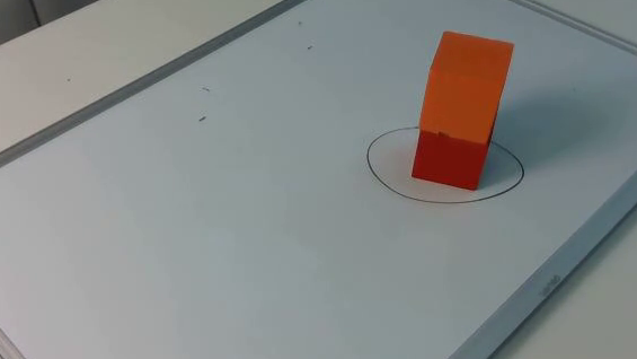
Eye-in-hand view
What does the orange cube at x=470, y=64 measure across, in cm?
Approximately 4.9 centimetres

